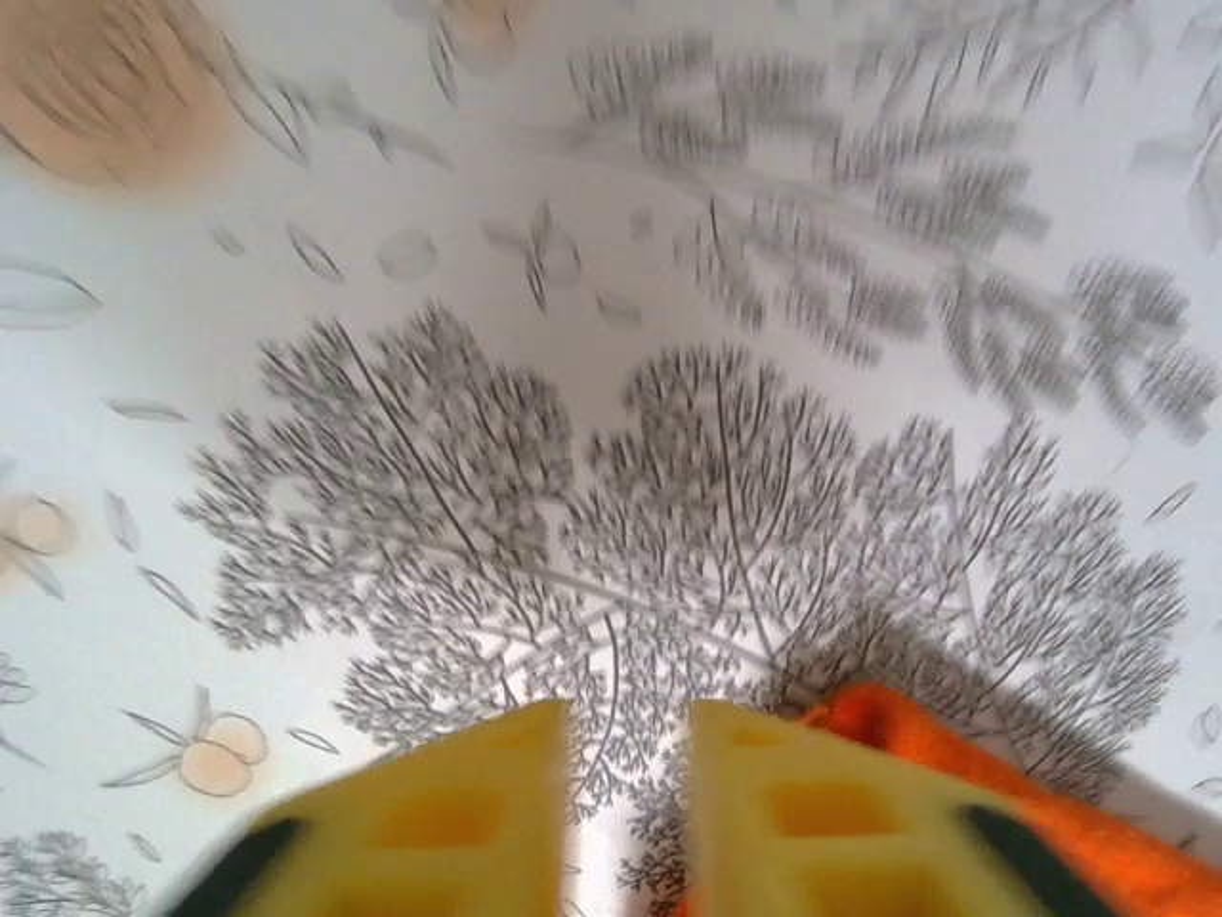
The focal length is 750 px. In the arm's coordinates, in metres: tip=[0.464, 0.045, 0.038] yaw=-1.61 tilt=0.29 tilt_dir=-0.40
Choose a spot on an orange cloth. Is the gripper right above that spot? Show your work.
Orange cloth: pixel (1148, 877)
Where the gripper would land: (615, 656)
Offset right in the picture ~ 0.092 m
Offset up in the picture ~ -0.045 m
Picture right, in the arm's axes = (cos(yaw), sin(yaw)) = (cos(-1.61), sin(-1.61)) = (-0.039, -0.999)
Picture up, in the arm's axes = (-sin(yaw), cos(yaw)) = (0.999, -0.039)
Move = offset right * picture right + offset up * picture up = 0.092 * (-0.039, -0.999) + (-0.045) * (0.999, -0.039) = (-0.049, -0.090) m
New position = tip + move = (0.464, 0.045) + (-0.049, -0.090) = (0.415, -0.045) m
Length of the move = sqrt((-0.049)**2 + (-0.090)**2) = 0.102 m
Lined up (within 0.02 m)? 0.102 >= 0.02, so no
